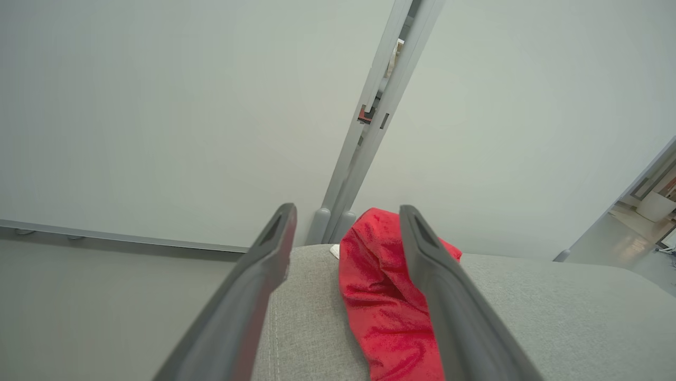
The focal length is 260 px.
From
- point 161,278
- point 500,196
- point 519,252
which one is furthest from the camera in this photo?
point 519,252

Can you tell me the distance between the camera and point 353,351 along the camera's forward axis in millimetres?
247

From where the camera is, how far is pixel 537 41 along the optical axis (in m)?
0.53

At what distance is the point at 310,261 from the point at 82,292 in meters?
0.54

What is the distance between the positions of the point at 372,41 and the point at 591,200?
0.94 metres

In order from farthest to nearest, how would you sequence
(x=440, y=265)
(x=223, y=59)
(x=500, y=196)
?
1. (x=500, y=196)
2. (x=223, y=59)
3. (x=440, y=265)

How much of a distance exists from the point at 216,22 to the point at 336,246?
40.6cm

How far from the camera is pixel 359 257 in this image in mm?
270

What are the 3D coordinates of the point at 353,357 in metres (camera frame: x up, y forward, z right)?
(-0.158, 0.243, 0.015)

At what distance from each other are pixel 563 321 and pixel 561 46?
1.840 feet

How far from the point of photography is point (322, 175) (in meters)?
0.61

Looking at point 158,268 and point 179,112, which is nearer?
point 179,112

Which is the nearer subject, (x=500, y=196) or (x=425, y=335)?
(x=425, y=335)

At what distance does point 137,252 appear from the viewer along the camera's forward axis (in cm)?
64.1

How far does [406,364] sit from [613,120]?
91.0 centimetres

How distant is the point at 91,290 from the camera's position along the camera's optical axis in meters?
0.53

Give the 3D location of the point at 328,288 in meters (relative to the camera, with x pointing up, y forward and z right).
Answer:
(-0.117, 0.307, -0.011)

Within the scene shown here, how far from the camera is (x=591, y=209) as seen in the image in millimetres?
878

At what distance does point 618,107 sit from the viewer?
2.153 feet

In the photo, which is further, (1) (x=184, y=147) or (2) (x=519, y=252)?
(2) (x=519, y=252)

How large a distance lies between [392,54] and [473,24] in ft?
0.55

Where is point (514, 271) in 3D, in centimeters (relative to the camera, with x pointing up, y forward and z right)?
(-14.6, 46.0, 32.0)

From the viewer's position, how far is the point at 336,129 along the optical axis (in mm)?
554
